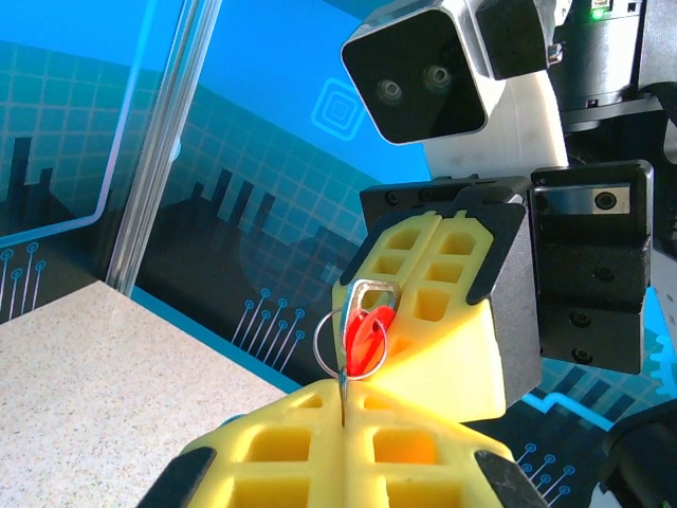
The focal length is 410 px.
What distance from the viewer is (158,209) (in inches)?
29.79

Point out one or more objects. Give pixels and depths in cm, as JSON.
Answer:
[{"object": "key", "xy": [365, 341], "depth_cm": 10.2}]

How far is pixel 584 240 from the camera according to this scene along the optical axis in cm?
13.6

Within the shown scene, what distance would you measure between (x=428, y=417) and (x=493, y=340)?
38 mm

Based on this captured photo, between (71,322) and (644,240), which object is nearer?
(644,240)

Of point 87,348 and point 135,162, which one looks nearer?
point 87,348

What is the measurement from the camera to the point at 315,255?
2.327ft

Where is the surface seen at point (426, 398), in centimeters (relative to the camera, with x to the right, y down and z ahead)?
(2.2, 3.6, 10.3)

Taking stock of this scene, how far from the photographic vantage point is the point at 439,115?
5.34 inches

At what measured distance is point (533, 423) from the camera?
697 mm

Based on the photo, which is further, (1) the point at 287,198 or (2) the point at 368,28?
(1) the point at 287,198

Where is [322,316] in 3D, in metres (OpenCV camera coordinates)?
(-0.029, 0.114, 0.741)

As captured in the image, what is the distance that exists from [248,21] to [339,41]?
146mm

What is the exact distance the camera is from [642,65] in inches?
7.03

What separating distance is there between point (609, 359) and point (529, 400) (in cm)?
63.3

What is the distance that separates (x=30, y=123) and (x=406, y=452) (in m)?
0.594

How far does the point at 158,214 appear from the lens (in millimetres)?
762

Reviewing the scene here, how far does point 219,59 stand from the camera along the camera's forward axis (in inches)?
25.47
